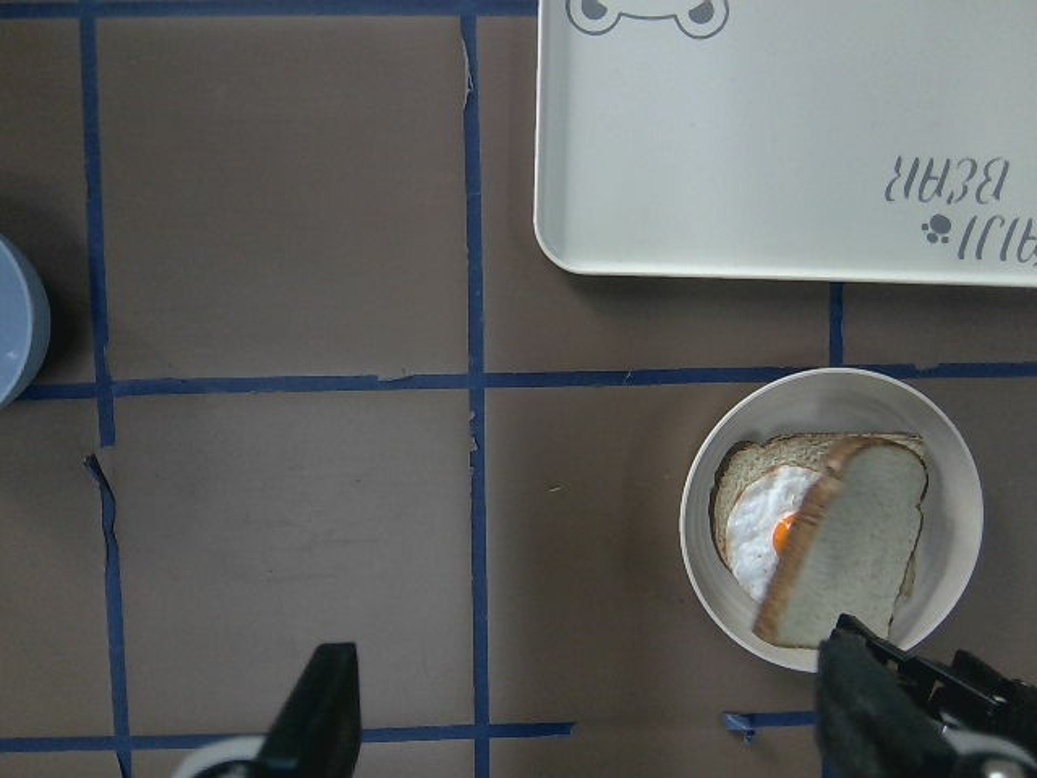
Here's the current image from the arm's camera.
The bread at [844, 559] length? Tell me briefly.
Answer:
I'd guess 14.0 centimetres.
